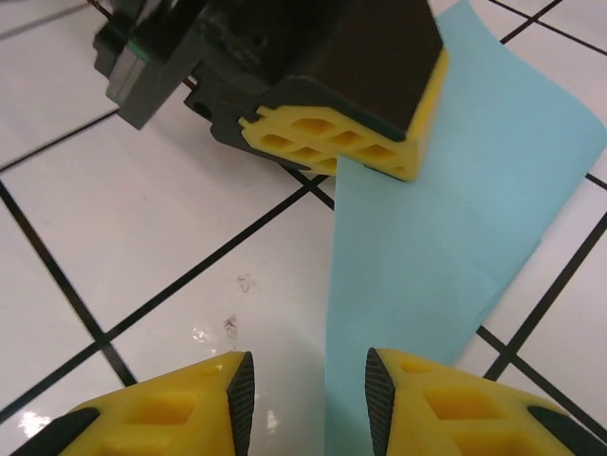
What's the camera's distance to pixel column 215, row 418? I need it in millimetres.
Approx. 63 mm

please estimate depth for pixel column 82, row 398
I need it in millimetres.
Approx. 120 mm

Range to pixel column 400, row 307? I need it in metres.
Approx. 0.136 m

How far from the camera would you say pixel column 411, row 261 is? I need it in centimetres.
Approx. 14.2 cm

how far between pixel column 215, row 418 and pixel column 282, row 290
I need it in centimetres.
Approx. 7.9 cm

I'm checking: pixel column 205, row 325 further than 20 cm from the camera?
No

